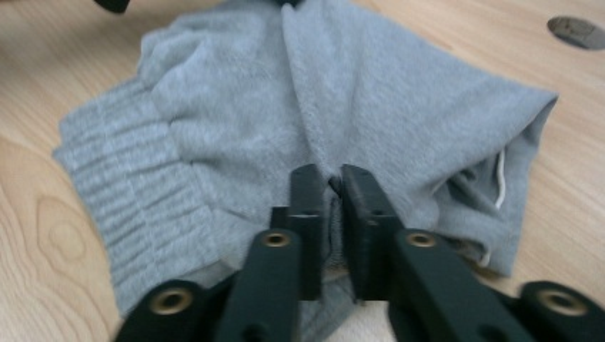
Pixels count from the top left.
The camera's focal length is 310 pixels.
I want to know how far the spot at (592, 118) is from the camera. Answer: 20.7 centimetres
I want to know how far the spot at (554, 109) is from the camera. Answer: 21.2 centimetres
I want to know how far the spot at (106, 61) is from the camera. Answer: 22.3 centimetres
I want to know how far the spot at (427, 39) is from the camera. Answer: 25.1 centimetres
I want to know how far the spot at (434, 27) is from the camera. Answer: 26.0 centimetres
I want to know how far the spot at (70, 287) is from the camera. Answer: 13.8 centimetres
